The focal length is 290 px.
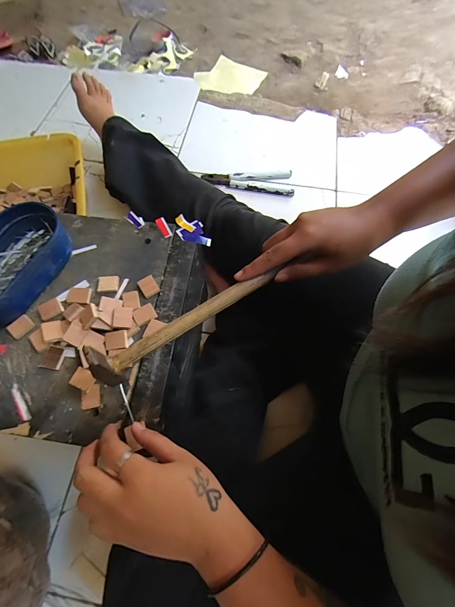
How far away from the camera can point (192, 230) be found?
39.3cm

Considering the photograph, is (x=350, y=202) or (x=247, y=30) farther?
(x=247, y=30)

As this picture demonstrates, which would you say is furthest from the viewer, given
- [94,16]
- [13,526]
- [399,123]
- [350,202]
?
[94,16]

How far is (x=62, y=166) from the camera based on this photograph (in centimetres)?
63.3

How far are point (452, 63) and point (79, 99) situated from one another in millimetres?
1252

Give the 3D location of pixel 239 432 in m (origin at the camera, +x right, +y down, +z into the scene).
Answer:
(0.016, 0.178, 0.405)

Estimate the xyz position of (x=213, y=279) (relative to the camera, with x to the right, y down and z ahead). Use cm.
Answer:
(-2.6, -4.4, 53.7)

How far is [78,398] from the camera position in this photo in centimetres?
30.9

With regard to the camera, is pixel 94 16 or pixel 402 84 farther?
pixel 94 16

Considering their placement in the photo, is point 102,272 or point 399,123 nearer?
point 102,272

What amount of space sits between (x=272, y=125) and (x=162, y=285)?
68.4 centimetres

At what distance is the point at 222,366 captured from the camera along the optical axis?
1.481 ft

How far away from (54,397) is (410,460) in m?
0.324

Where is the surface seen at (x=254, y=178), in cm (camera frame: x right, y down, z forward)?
(6.5, -29.6, 69.3)

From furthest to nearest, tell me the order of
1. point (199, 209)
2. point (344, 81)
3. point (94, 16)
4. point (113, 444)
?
point (94, 16), point (344, 81), point (199, 209), point (113, 444)

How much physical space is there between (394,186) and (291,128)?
64.7cm

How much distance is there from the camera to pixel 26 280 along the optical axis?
326 mm

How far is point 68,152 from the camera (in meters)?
0.610

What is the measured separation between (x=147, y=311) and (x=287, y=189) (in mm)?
493

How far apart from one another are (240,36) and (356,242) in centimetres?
128.2

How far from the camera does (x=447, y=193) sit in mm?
287

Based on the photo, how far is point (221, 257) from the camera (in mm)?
497

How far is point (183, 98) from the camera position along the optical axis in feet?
2.732
